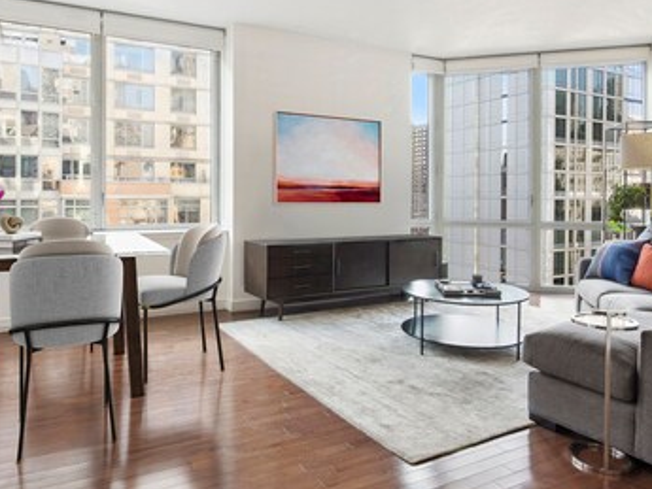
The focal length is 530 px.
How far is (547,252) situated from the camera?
6.14 m

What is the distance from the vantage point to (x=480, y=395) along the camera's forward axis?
3098mm

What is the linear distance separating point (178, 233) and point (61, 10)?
2182 mm

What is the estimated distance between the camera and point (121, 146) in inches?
180

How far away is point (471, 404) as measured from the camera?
2.96 metres

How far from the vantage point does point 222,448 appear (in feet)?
7.95

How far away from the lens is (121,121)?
457 centimetres

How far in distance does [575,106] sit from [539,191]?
3.33ft

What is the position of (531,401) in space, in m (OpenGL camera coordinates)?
(1.00, -0.76, -2.77)

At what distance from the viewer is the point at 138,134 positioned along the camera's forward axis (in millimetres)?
4663

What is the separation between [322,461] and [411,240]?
3.32 m

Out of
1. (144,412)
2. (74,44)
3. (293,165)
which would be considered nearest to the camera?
(144,412)

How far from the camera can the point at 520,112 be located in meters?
6.06

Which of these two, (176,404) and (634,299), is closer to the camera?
(176,404)

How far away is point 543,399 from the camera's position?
8.87ft

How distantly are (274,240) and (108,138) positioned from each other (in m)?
1.77

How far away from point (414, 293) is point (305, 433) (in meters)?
1.57

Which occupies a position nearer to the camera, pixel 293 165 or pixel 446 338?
pixel 446 338

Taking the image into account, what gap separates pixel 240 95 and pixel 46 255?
3.00 meters

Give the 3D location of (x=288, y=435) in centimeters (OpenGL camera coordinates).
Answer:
(-19, -90, -258)

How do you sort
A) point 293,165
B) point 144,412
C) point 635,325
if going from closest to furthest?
1. point 635,325
2. point 144,412
3. point 293,165

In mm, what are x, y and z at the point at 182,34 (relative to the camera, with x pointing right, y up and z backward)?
(-1370, 1996, -4725)

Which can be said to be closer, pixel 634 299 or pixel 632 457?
pixel 632 457
